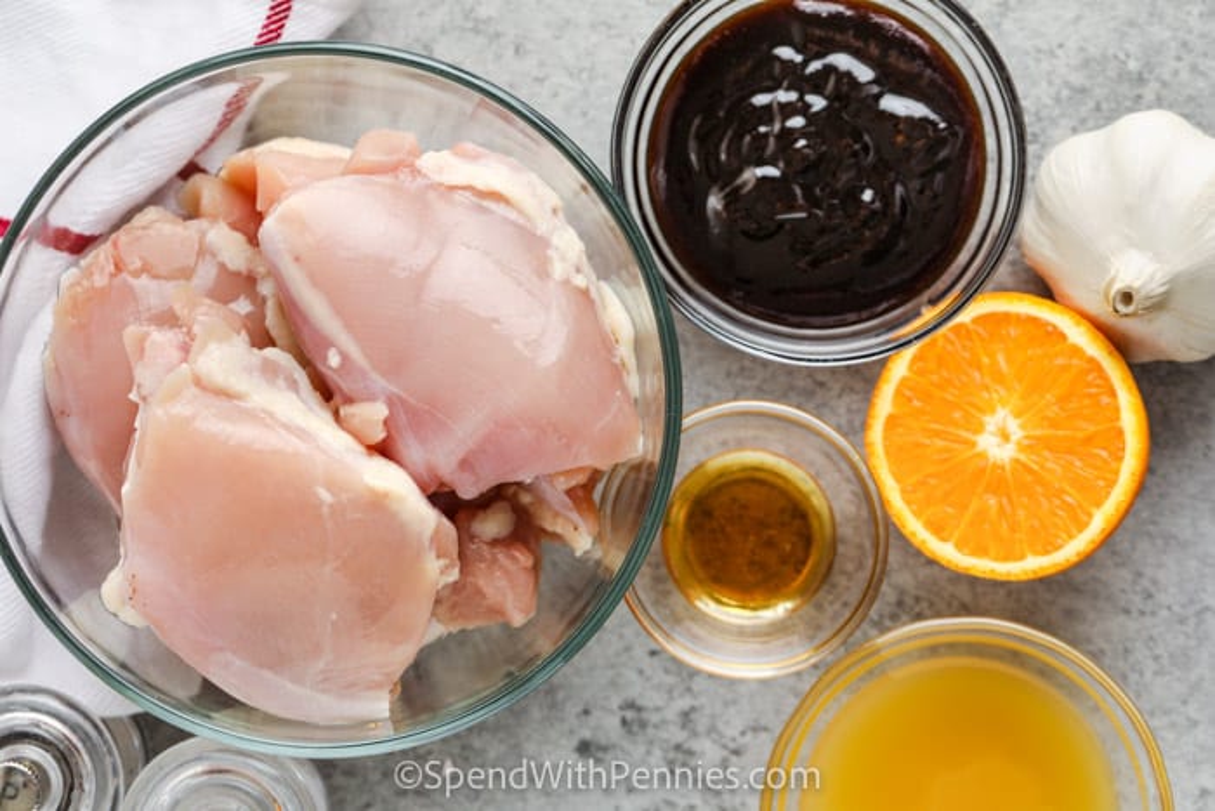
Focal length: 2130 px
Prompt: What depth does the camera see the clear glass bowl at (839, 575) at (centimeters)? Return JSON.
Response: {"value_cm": 56.1}

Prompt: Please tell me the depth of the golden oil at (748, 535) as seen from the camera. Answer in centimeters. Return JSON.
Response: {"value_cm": 57.2}

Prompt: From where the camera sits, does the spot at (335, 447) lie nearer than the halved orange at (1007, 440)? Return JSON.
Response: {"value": true}

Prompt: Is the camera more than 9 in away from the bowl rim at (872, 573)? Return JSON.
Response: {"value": true}

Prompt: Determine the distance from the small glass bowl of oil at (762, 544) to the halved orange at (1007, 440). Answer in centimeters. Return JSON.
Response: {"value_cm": 7.2}

